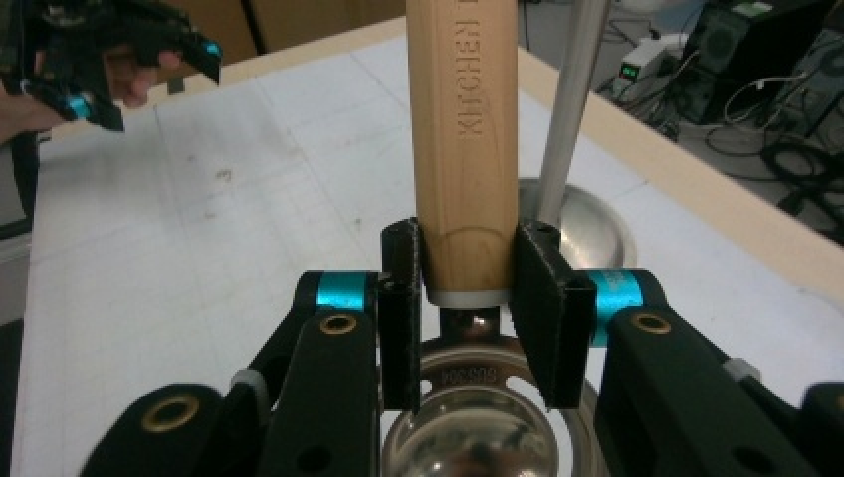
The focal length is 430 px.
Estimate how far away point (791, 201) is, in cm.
111.6
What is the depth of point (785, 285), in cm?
31.1
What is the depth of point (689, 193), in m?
0.376
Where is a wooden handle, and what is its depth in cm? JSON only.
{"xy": [460, 30], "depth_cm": 9.0}
